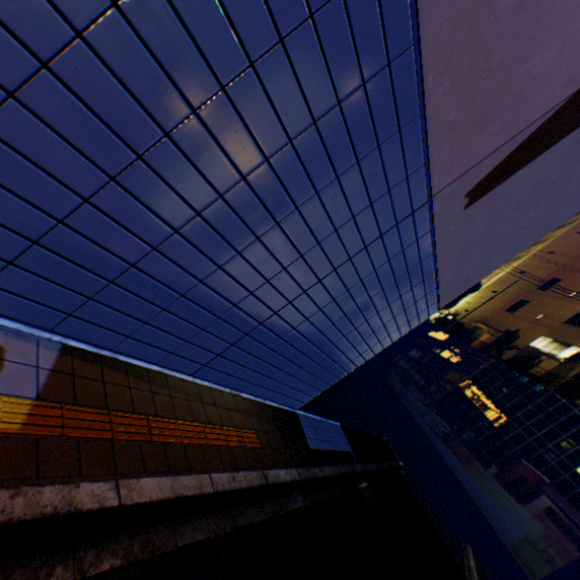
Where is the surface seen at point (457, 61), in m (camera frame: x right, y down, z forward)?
(1.70, -2.30, 3.27)

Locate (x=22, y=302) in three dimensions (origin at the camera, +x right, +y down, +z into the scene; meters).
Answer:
(-2.42, 0.12, 2.98)

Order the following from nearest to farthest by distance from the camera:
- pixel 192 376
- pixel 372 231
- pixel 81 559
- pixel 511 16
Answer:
pixel 81 559, pixel 511 16, pixel 372 231, pixel 192 376

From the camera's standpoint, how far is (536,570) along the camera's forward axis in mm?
69484

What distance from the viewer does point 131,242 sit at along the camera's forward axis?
3.05m

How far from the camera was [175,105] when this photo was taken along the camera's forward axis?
7.98 ft

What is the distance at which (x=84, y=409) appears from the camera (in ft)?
10.2

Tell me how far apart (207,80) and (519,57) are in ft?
11.6

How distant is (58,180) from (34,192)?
0.18 metres

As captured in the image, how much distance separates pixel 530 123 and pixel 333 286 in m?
3.58

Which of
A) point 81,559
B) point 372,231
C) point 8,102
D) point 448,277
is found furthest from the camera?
point 448,277

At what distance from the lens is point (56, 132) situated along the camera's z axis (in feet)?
7.31

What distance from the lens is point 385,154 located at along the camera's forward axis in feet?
12.1

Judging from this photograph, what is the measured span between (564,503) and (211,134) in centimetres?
10855

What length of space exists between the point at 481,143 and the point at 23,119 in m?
4.89

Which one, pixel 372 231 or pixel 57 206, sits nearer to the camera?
pixel 57 206

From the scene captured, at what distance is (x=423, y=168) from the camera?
13.6 feet

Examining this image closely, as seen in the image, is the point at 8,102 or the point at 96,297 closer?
the point at 8,102

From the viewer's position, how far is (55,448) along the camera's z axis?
266cm

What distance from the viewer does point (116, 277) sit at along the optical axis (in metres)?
3.24

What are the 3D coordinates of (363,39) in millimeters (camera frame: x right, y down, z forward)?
(609, -2069, 2693)

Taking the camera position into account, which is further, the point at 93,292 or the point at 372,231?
the point at 372,231

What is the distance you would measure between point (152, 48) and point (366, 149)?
2.20 metres
